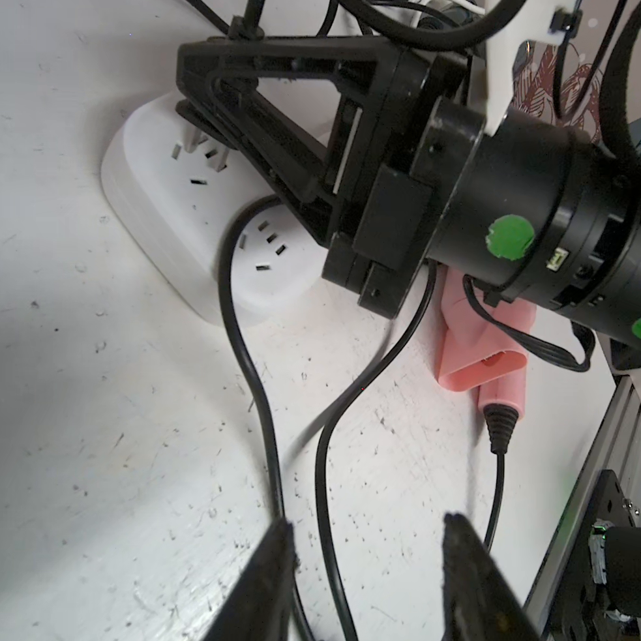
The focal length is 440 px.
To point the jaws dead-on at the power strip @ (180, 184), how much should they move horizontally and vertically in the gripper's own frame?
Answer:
7.3 centimeters left, then 4.3 centimeters up
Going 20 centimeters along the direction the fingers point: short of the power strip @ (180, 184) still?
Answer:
no
